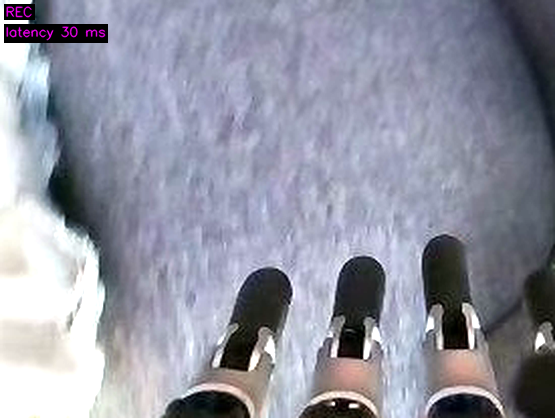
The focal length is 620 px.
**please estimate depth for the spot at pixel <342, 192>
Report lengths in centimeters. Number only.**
46.3

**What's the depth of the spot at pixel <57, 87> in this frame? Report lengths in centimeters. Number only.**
44.0

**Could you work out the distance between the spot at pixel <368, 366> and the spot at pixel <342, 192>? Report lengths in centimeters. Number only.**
34.9

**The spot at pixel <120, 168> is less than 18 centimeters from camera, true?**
Nope

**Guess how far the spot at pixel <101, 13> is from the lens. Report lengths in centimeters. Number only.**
40.8

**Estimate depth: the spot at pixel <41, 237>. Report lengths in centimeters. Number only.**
40.0

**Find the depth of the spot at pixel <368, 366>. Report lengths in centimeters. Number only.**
11.8

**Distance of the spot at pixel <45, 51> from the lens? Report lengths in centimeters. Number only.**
44.4

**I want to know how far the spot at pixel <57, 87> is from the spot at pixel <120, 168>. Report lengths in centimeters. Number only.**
8.2

